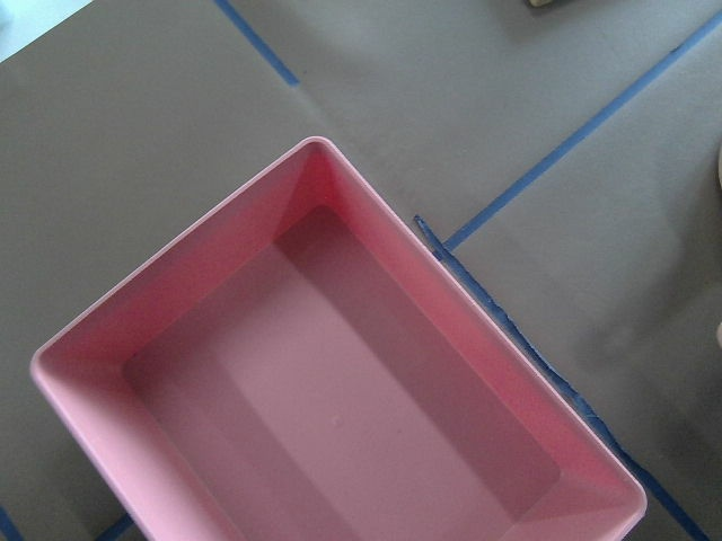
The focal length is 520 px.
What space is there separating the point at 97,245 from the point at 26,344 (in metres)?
0.099

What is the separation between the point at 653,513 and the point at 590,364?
0.402 ft

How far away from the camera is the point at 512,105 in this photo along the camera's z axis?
18.94 inches

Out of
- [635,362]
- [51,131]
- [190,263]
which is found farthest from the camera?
[51,131]

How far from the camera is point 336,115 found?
18.77 inches

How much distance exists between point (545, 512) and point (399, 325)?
0.582 ft

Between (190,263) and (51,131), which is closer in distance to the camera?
(190,263)

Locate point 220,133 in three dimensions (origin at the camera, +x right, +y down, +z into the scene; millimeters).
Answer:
(-127, -126, 471)

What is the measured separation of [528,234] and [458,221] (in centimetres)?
6.1

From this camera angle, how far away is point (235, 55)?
1.600ft

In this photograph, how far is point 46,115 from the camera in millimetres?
473

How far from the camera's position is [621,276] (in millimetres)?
449

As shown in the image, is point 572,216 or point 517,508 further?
point 572,216

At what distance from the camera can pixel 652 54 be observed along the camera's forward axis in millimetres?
494

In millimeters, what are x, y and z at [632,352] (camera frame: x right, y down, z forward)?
(225, 65, 436)

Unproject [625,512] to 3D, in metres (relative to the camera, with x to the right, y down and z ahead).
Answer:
(0.162, 0.147, 0.322)

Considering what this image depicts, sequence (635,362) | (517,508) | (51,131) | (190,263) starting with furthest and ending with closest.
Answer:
1. (51,131)
2. (635,362)
3. (517,508)
4. (190,263)

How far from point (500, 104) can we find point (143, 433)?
408 millimetres

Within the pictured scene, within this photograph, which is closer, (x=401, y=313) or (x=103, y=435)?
(x=103, y=435)

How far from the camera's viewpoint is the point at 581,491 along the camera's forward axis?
0.379m

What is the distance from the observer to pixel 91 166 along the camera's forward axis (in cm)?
46.4

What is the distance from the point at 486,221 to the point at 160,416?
31.5 cm

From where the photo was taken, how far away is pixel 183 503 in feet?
1.197
